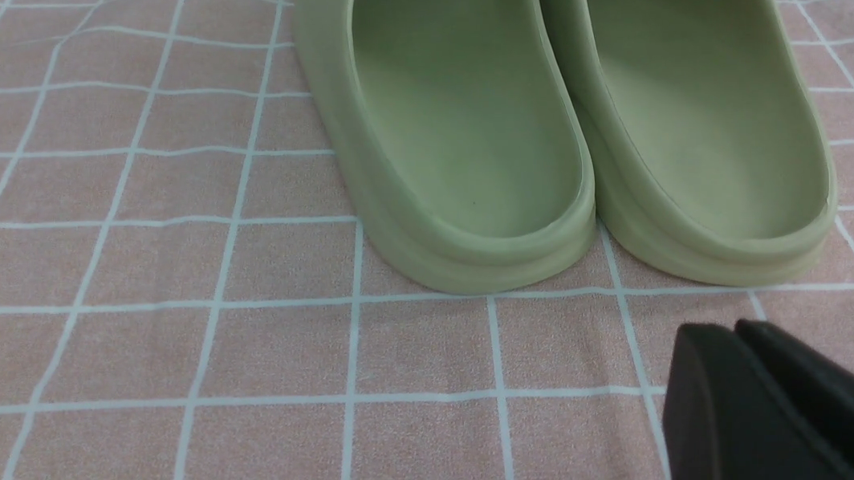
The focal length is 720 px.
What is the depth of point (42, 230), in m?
0.278
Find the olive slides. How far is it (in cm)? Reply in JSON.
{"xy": [563, 103], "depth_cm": 29.5}
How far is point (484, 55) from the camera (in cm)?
34.3
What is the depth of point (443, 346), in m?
0.247
